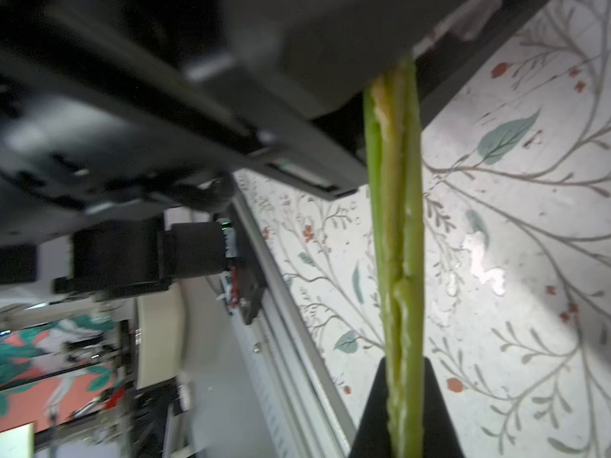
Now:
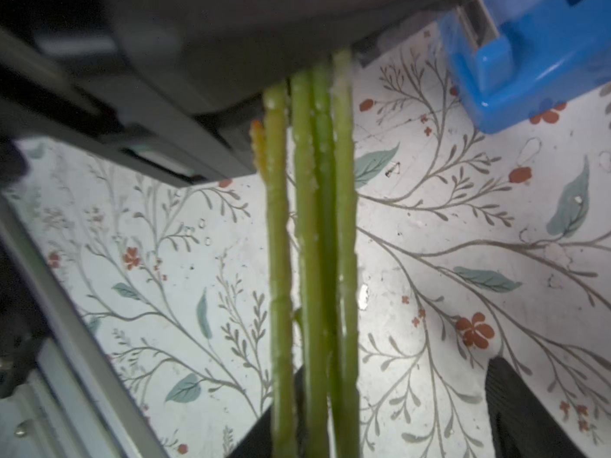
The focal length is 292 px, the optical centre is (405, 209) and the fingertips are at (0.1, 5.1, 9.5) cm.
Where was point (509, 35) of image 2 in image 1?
out of view
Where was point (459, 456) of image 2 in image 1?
out of view
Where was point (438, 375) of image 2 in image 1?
[596, 384]
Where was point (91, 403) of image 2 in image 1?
[291, 339]
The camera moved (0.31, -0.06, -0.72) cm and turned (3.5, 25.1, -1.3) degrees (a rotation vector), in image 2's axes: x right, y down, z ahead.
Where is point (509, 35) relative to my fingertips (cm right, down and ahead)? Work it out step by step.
Match in image 1: out of view, so can't triangulate
Estimated depth ≈ 10.0 cm
Right of the camera ≈ 3.6 cm
Down from the camera ≈ -5.6 cm
From the fingertips = (right, down, depth) − fingertips = (3.6, -5.6, 10.0) − (0.1, 5.1, 9.5) = (3.5, -10.7, 0.5) cm
Would closing now pinch that exact spot? no
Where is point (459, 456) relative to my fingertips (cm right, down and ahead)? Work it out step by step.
Match in image 1: out of view, so can't triangulate
Estimated depth ≈ 13.0 cm
Right of the camera ≈ 2.4 cm
Down from the camera ≈ 10.3 cm
From the fingertips = (right, down, depth) − fingertips = (2.4, 10.3, 13.0) − (0.1, 5.1, 9.5) = (2.3, 5.2, 3.5) cm
Would closing now pinch that exact spot? no
